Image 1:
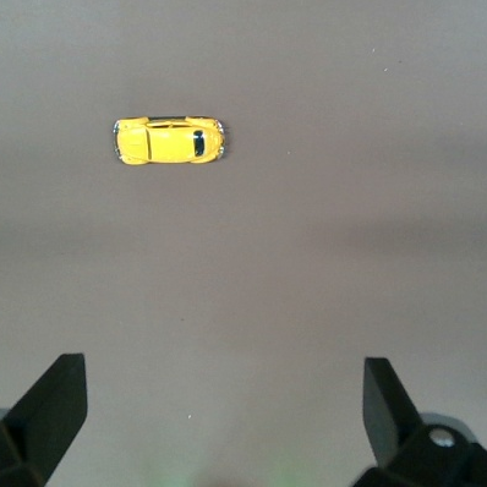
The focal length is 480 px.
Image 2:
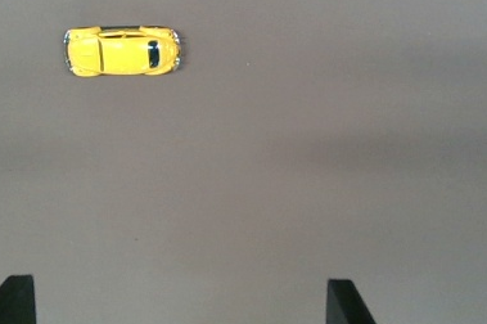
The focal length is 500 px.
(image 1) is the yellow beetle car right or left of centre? left
